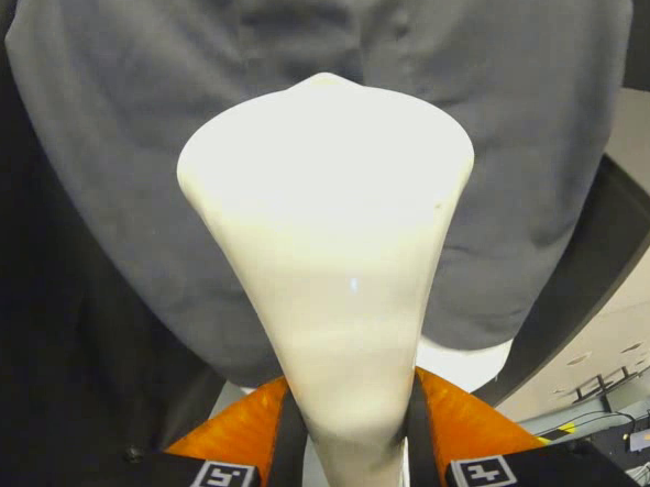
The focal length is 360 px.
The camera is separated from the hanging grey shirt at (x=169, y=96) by 19 cm.
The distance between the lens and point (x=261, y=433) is 10 cm.
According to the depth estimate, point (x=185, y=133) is 21 cm from the camera.
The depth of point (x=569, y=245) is 32 cm.
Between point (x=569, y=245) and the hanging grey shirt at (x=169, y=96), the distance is 39 cm.
